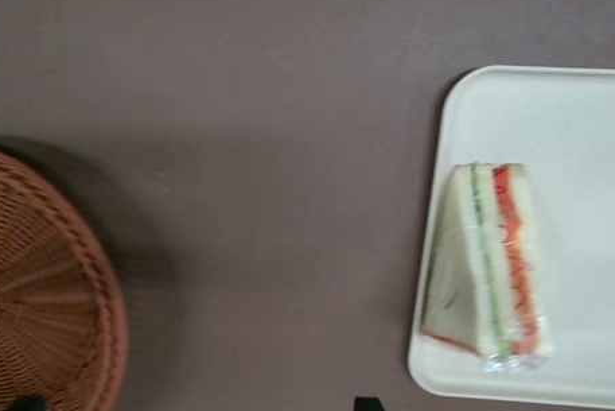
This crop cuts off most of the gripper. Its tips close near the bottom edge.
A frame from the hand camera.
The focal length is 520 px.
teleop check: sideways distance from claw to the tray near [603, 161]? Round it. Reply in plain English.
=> The lateral move that lines the hand up with the tray is 28 cm to the right.
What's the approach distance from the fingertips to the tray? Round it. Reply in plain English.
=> The axial distance from the jaws to the tray is 23 cm.
